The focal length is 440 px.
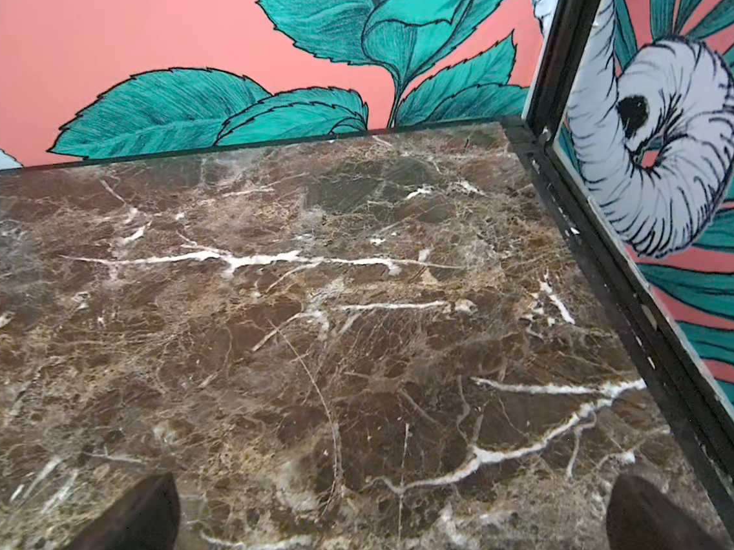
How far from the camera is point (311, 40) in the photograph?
16.68 inches

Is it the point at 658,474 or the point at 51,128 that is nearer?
the point at 658,474

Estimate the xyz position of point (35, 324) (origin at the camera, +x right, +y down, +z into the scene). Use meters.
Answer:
(-0.243, 0.033, 0.336)

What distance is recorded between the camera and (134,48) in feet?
1.34

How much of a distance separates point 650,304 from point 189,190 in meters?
0.43

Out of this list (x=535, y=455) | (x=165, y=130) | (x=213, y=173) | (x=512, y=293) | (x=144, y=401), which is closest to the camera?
(x=535, y=455)

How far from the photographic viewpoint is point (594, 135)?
17.14 inches

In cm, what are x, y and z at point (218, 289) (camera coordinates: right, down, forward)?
(-11.5, 1.0, 34.8)

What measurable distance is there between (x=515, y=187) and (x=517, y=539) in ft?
0.90

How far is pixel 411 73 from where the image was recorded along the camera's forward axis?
459 mm

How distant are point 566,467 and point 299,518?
159 mm

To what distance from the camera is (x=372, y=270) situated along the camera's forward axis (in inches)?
13.93

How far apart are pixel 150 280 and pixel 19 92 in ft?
0.80

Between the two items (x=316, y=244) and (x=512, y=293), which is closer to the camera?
(x=512, y=293)

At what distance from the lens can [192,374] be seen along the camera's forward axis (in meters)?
0.31

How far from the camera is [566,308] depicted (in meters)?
0.33

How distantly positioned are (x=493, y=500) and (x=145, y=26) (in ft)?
1.50

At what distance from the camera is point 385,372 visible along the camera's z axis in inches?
11.86

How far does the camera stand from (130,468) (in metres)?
0.27

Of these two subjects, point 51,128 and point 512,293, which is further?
point 51,128

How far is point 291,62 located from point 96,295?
268 millimetres

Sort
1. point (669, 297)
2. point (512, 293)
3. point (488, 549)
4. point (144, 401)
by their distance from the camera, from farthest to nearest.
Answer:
point (669, 297)
point (512, 293)
point (144, 401)
point (488, 549)

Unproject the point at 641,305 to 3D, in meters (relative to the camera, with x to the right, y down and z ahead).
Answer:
(0.246, 0.025, 0.377)
